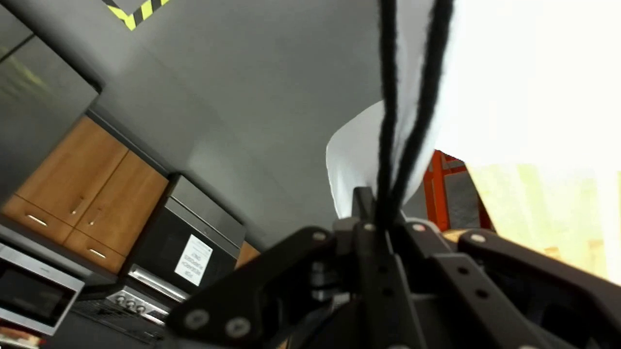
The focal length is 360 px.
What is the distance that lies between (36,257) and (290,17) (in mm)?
1933

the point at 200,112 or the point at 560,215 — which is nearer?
the point at 560,215

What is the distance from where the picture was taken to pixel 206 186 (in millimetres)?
2797

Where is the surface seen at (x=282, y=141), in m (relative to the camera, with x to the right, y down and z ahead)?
(-0.181, -0.209, 2.234)

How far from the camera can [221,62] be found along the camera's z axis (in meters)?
1.857

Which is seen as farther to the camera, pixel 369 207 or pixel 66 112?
pixel 66 112

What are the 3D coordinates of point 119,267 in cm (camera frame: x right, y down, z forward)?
(-120.7, 59.0, 224.6)

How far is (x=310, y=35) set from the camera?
1.645 meters

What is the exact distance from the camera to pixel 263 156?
2390mm

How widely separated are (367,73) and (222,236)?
187.8 cm

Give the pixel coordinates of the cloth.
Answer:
[356,155]

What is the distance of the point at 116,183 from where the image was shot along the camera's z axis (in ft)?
7.689

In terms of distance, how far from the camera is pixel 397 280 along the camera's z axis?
0.092 metres

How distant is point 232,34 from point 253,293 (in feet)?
5.928

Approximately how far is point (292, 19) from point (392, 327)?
1.700m

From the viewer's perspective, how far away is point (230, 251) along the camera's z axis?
9.832ft

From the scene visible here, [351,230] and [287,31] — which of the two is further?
[287,31]

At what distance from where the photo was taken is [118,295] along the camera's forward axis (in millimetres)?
2183
